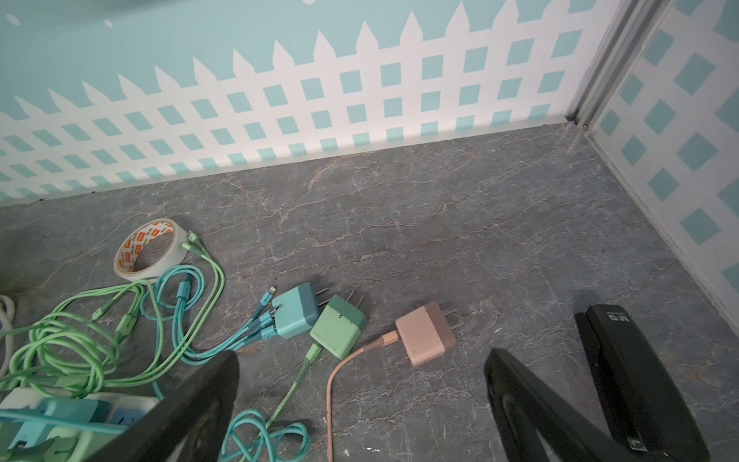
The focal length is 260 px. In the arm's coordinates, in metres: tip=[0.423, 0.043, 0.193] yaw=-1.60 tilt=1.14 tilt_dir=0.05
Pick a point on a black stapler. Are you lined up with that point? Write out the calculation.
Black stapler: pixel (641, 379)
Going straight down, the gripper lands at: (397, 414)
Offset right in the picture ≈ 0.183 m
Offset up in the picture ≈ 0.016 m
Picture right, in the arm's axes = (cos(yaw), sin(yaw)) = (cos(-1.60), sin(-1.60)) = (-0.029, -1.000)
Picture up, in the arm's axes = (-sin(yaw), cos(yaw)) = (1.000, -0.029)
Move = offset right × picture right + offset up × picture up = 0.183 × (-0.029, -1.000) + 0.016 × (1.000, -0.029) = (0.011, -0.183) m
New position = tip + move = (0.423, 0.043) + (0.011, -0.183) = (0.434, -0.140) m
Length of the move = √(0.011² + (-0.183)²) = 0.183 m
Lined up (within 0.02 m)? 0.183 ≥ 0.02, so no
